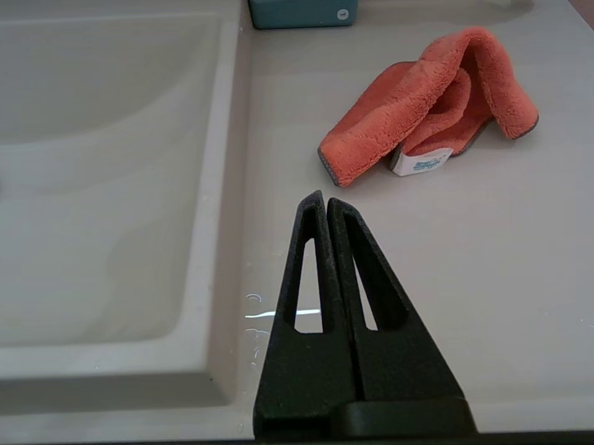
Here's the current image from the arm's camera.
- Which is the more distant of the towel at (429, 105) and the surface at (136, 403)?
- It's the towel at (429, 105).
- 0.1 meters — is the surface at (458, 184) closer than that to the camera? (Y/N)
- N
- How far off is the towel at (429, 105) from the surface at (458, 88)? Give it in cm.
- Roughly 3.7 centimeters.
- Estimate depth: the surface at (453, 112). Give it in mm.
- Estimated at 308 millimeters.
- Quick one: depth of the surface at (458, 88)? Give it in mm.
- I'd estimate 301 millimeters.
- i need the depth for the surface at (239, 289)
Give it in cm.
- Maybe 27.9 centimeters.
